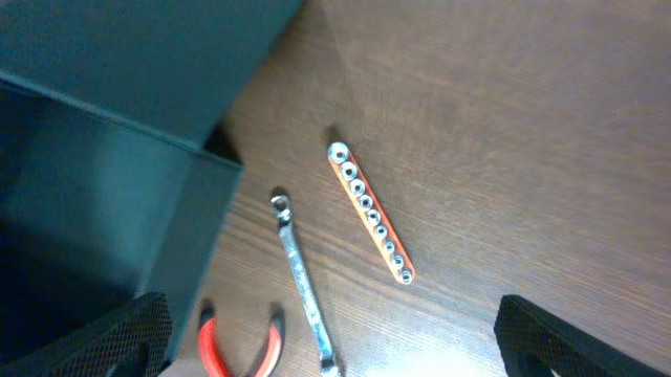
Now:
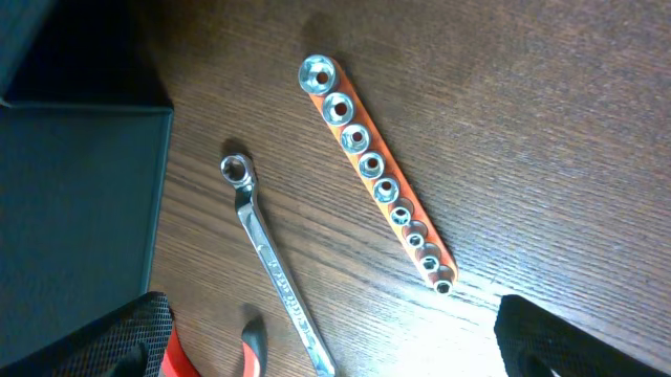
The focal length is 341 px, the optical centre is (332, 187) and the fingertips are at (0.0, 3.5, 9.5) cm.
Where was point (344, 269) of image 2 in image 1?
[343, 275]
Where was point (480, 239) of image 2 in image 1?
[428, 254]
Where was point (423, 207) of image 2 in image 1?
[393, 230]
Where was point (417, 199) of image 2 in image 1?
[390, 224]
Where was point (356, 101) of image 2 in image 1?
[358, 168]
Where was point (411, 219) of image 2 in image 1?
[387, 235]
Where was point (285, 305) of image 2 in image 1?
[302, 299]
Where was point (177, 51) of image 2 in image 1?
[251, 134]
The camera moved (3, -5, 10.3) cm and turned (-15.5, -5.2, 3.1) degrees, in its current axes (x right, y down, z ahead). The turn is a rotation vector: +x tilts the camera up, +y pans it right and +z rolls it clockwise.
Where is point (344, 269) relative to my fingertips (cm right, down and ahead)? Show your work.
In image 1: (343, 275)
Lens distortion: small
Corrected for the turn = (343, 275) rotated by (15.5, 5.2, -3.1) degrees = (376, 180)
Shift in y = 180 − 269 = -89 px
Pixels from centre = 180 − 187 = -7 px
Depth = (focal length × move down − pixels from centre × move ahead) / shift = (341 × (-5) − (-7) × 10.3) / (-89) = (-1705 − (-72.1)) / (-89) = -1632.9 / (-89) = 18.3 cm
Right of the camera = (x − centre x) × depth / focal length = (344 − 332) × 18.3 / 341 = 0.6 cm
Down from the camera = (y − centre y) × depth / focal length = (269 − 187) × 18.3 / 341 = 4.4 cm
Offset = (right, down, depth) − fingertips = (0.6, 4.4, 18.3) − (0.0, 3.5, 9.5) = (0.6, 0.9, 8.8) cm
Would closing now pinch that exact spot? no
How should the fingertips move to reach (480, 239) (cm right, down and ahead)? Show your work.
In image 1: (428, 254)
Lens distortion: small
Corrected for the turn = (428, 254) rotated by (15.5, 5.2, -3.1) degrees = (462, 155)
Shift in y = 155 − 239 = -84 px
Pixels from centre = 155 − 187 = -32 px
Depth = (focal length × move down − pixels from centre × move ahead) / shift = (341 × (-5) − (-32) × 10.3) / (-84) = (-1705 − (-329.6)) / (-84) = -1375.4 / (-84) = 16.4 cm
Right of the camera = (x − centre x) × depth / focal length = (480 − 332) × 16.4 / 341 = 7.1 cm
Down from the camera = (y − centre y) × depth / focal length = (239 − 187) × 16.4 / 341 = 2.5 cm
Offset = (right, down, depth) − fingertips = (7.1, 2.5, 16.4) − (0.0, 3.5, 9.5) = (7.1, -1.0, 6.9) cm
Would closing now pinch that exact spot? no
